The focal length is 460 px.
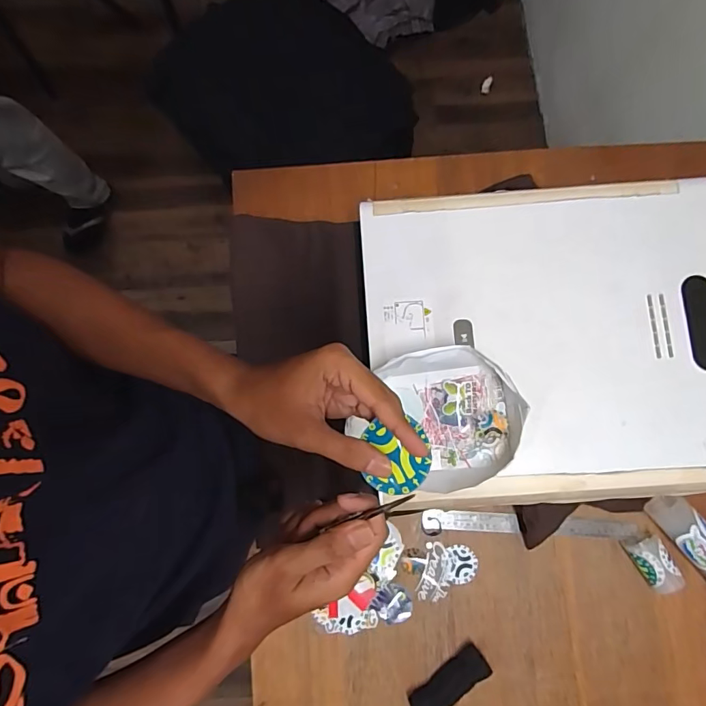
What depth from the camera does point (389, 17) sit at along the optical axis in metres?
1.795

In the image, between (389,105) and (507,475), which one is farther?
(389,105)

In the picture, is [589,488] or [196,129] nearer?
[589,488]

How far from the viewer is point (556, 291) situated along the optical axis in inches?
23.97

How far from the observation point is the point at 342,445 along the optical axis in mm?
315

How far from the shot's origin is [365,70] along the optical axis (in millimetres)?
1365

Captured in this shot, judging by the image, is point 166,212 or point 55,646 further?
point 166,212

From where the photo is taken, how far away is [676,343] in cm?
56.7

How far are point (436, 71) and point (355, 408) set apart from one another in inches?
71.91

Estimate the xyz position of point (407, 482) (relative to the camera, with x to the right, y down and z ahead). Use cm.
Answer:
(3.8, 9.1, 31.4)

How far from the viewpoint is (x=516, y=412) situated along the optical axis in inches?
20.60

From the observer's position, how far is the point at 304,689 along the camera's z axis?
2.150 feet

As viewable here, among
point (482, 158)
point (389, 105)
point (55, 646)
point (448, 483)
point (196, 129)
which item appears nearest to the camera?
point (55, 646)

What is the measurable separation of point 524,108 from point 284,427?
1.891 metres

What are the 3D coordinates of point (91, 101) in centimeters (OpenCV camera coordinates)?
(-97.7, -93.5, 180.8)

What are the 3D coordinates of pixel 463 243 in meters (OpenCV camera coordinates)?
(0.150, -0.145, 0.625)

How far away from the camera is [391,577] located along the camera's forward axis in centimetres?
67.8

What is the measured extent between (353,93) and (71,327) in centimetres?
132.1

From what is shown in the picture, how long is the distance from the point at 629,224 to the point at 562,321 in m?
0.149

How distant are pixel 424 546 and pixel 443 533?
0.117 ft

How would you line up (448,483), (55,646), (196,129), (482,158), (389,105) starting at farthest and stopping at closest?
1. (196,129)
2. (389,105)
3. (482,158)
4. (448,483)
5. (55,646)

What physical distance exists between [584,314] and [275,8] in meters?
1.229

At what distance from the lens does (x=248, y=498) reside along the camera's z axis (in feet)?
1.716
